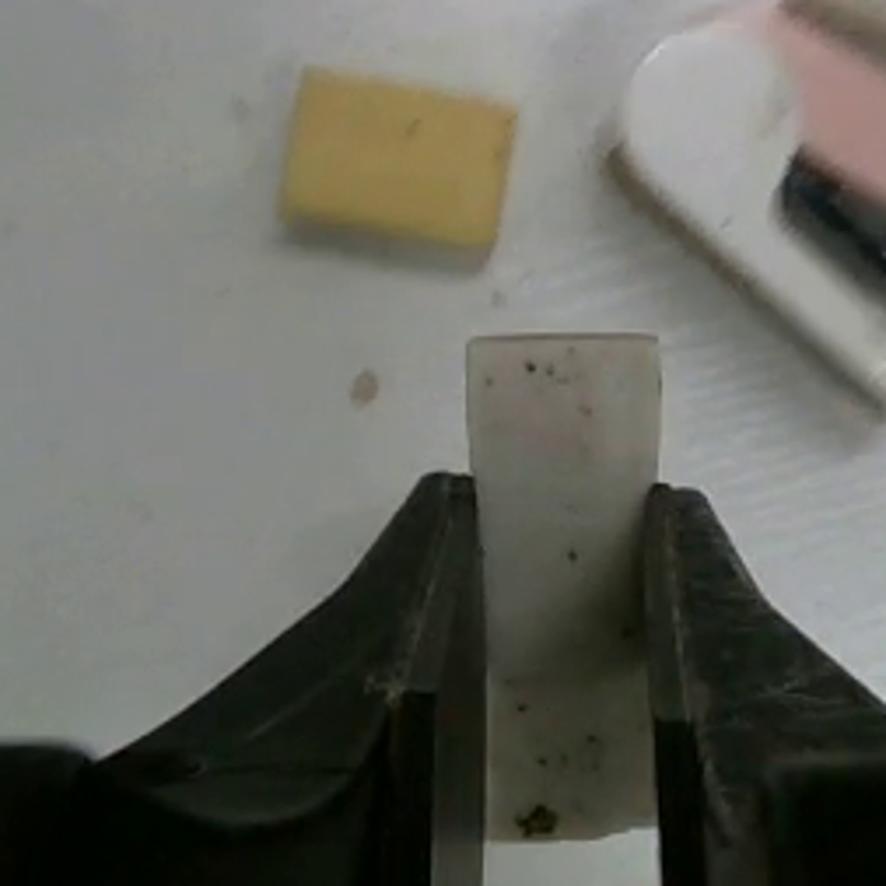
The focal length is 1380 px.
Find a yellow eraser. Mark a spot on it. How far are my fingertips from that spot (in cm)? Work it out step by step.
Where the fingertips would meet: at (586, 512), depth ≈ 14.9 cm
Yellow eraser: at (393, 159), depth ≈ 20.4 cm
Forward = object depth - fingertip depth = 20.4 - 14.9 = 5.5 cm
Right of the fingertips ≈ -3.1 cm
Down from the fingertips ≈ -4.6 cm
Straight-line distance = √(forward² + right² + down²) = √(5.5² + (-3.1)² + (-4.6)²) = 7.8 cm
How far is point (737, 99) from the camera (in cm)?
19.4
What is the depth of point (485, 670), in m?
0.092
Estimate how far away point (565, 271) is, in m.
0.217
